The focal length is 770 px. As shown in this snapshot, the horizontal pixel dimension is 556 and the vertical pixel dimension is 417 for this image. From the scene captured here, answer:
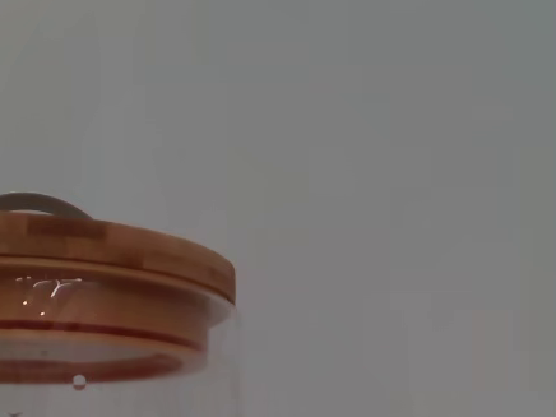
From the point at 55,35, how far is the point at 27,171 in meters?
0.08

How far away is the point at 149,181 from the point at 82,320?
0.18 meters

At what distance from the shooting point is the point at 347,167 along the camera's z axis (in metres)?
0.39

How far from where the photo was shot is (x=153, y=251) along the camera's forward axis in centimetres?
23.1

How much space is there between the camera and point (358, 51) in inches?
15.89

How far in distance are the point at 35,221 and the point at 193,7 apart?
9.28 inches

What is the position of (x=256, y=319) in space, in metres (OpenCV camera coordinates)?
(-0.010, 0.054, 0.377)

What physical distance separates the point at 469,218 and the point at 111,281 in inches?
7.99

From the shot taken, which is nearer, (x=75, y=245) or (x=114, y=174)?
(x=75, y=245)

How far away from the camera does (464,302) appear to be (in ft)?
1.20

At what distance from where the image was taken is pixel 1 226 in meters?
0.21

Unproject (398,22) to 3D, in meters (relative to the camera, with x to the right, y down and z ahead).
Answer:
(0.062, -0.096, 0.403)

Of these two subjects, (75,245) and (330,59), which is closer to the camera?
(75,245)

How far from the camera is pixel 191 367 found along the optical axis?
289 millimetres

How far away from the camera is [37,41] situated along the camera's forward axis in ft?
1.35

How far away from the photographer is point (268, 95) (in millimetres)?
406

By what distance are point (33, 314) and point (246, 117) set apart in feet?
0.69

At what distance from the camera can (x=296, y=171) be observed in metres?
0.40

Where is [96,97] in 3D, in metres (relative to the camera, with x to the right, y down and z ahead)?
(-0.097, -0.059, 0.407)

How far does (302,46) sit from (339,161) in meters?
0.07

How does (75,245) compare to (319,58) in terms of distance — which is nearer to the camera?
(75,245)
